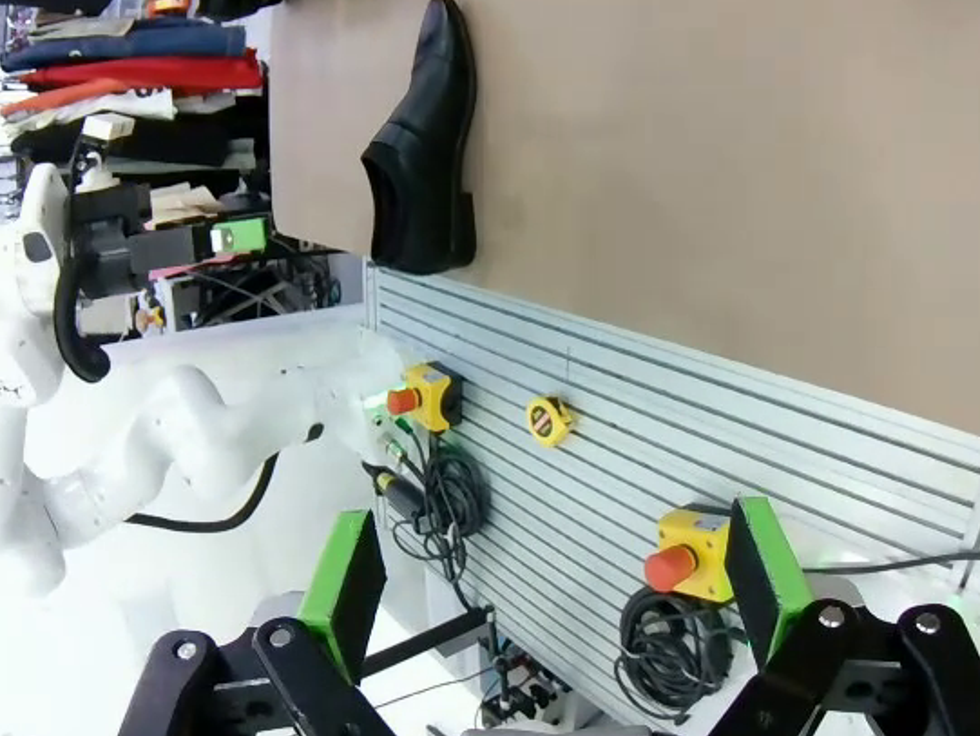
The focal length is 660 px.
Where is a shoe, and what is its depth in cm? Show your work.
Location: (424, 213)
Edge pixels: (375, 135), (466, 135)
Span in pixels = 466 − 375 = 91 px
Physical span ≈ 8.6 cm
Distance from the camera = focal length × physical span ÷ span in pixels = 660 × 8.6 ÷ 91 = 62.4 cm
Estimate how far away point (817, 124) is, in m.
0.364
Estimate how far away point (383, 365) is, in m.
1.043
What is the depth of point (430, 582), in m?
1.144
